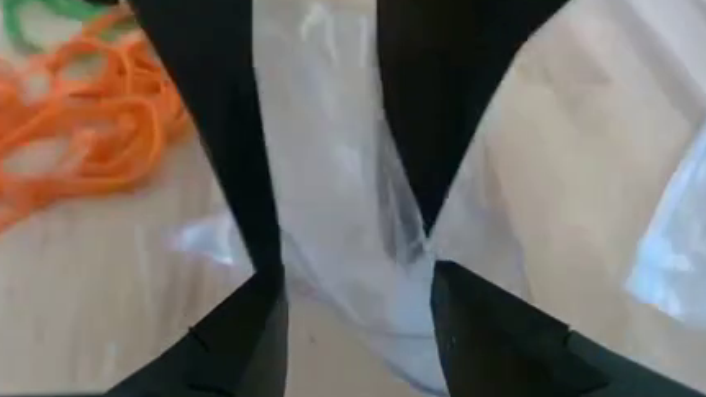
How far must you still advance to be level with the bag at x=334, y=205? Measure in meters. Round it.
around 0.08 m
